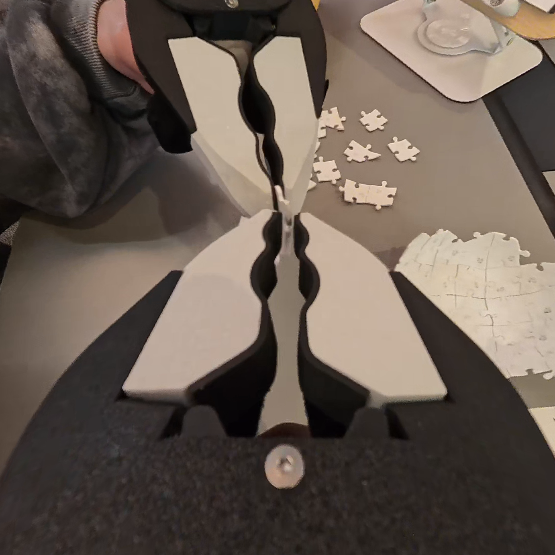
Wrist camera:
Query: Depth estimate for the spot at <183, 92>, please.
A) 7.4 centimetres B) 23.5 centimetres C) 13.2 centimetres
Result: C
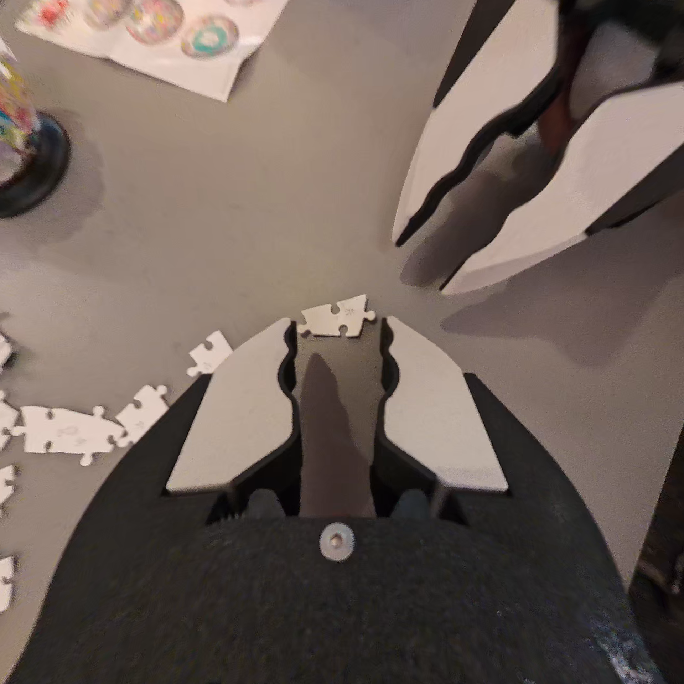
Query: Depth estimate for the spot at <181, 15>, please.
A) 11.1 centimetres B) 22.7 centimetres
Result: B
